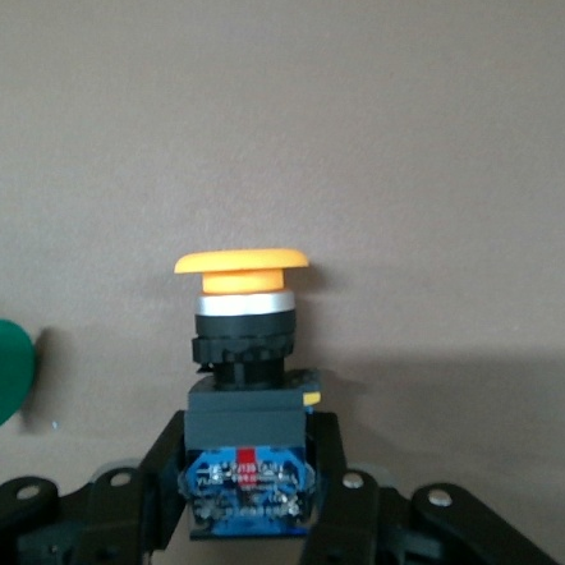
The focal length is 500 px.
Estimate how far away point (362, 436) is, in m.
0.163
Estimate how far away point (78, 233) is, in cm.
18.5
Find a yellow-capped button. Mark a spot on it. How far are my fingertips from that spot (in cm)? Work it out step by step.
Where the fingertips would meet: pixel (257, 440), depth ~ 16.4 cm
Yellow-capped button: pixel (233, 271), depth ~ 13.9 cm
Ahead = object depth - fingertip depth = 13.9 - 16.4 = -2.5 cm
Right of the fingertips ~ -0.5 cm
Down from the fingertips ~ -5.7 cm
Distance = sqrt(ahead**2 + right**2 + down**2) = sqrt((-2.5)**2 + (-0.5)**2 + (-5.7)**2) = 6.2 cm
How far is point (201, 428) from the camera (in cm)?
12.9
